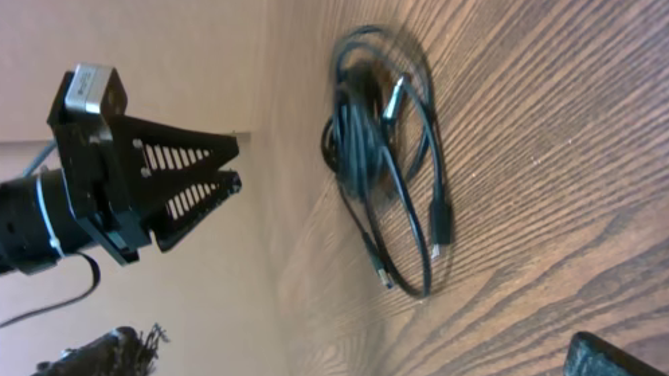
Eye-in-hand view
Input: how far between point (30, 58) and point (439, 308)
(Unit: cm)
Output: That's roughly 79.6 centimetres.
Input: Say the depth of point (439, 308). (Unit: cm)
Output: I'd estimate 26.1 centimetres.
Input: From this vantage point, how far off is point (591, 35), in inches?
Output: It's 5.5 inches away.
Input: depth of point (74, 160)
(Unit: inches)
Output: Maybe 10.5 inches.
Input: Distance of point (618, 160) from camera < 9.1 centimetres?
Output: no
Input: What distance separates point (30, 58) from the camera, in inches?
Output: Estimated at 29.4 inches.
